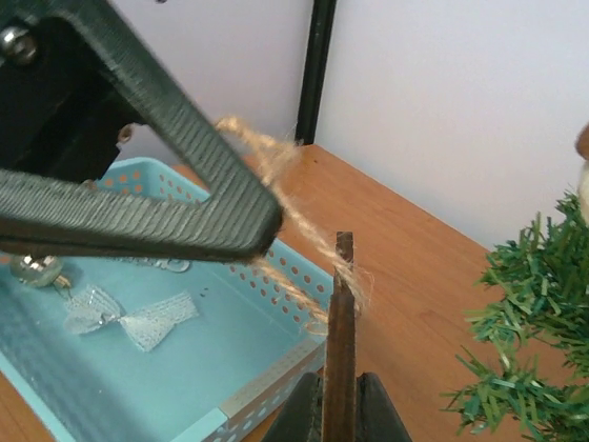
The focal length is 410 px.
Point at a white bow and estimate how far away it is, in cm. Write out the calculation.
Location: (95, 309)
Opposite edges: (68, 314), (178, 323)
Apparent size = sqrt((178 - 68)^2 + (323 - 314)^2) = 110 px
Physical size: about 8.9 cm
Depth = focal length * physical size / apparent size = 410 * 8.9 / 110 = 33.2 cm
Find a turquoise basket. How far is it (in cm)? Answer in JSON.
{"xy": [143, 421], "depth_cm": 29.6}
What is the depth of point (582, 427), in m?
0.166
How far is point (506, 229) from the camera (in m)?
0.599
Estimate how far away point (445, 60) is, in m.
0.590
